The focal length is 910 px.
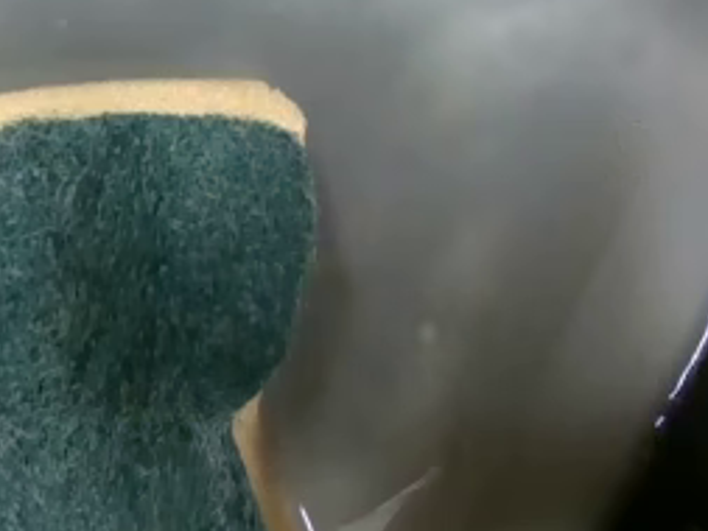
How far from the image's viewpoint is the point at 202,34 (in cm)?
10.8

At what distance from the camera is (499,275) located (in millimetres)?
125

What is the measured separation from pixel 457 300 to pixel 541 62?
0.106 feet

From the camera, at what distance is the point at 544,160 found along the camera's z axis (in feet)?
0.407

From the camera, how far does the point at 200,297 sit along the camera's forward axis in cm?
9.5

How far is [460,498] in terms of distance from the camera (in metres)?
0.128

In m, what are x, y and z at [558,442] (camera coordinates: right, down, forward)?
(0.027, 0.024, 0.131)

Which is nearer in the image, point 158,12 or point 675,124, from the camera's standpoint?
point 158,12

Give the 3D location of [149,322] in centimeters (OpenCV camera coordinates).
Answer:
(-2.2, 0.6, 9.3)

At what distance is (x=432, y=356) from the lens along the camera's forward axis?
124 millimetres

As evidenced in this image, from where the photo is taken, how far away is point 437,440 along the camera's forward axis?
4.95 inches

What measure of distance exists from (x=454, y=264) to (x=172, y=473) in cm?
4.8

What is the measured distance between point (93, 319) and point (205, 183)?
0.018 meters

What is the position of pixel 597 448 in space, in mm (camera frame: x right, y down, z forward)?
(33, 25, 133)

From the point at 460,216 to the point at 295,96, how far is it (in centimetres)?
2.7

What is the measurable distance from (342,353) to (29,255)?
0.046m

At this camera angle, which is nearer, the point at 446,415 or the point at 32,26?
the point at 32,26

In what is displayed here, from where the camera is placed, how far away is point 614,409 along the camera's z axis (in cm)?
13.3

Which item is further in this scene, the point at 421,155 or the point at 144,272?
the point at 421,155

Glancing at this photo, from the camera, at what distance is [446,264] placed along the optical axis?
0.401ft
